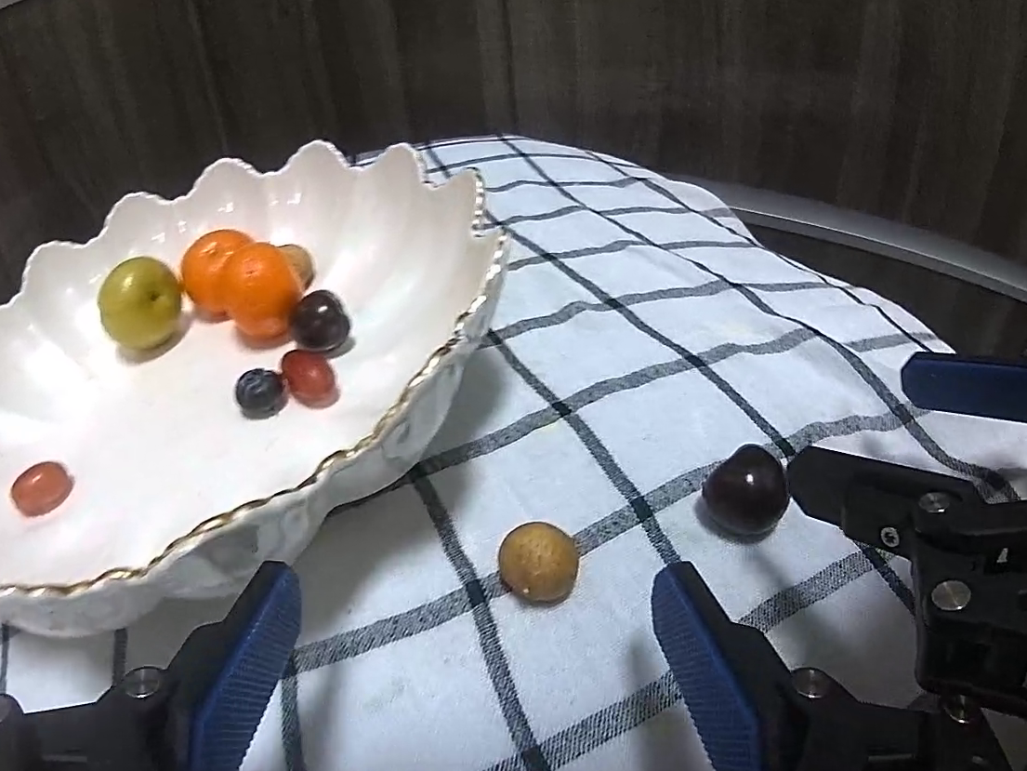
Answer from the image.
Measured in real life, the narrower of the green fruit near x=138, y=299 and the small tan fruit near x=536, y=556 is the small tan fruit.
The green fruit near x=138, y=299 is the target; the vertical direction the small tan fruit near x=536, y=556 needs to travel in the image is up.
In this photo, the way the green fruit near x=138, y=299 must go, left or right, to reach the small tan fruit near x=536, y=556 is right.
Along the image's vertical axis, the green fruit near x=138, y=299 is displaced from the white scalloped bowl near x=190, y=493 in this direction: up.
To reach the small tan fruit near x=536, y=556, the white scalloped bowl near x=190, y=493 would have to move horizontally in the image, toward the right.
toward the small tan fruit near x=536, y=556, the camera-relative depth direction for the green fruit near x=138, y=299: closer
